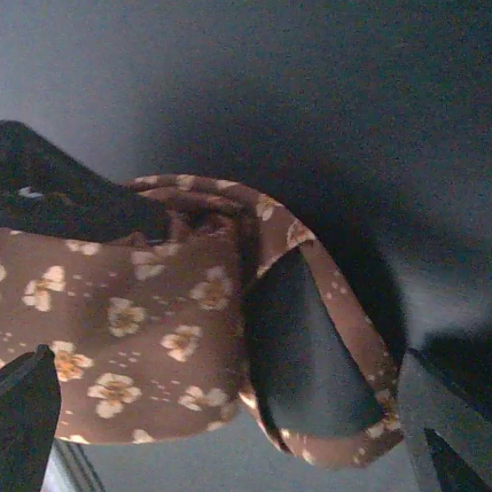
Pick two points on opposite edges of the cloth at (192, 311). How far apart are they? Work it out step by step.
Real size ≈ 7.2 cm
Edges: (180, 437), (206, 178)
Size in pixels = √((206 − 180)² + (437 − 178)²) = 260 px
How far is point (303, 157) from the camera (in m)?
0.107
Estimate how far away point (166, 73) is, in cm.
14.1
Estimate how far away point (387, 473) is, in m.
0.109
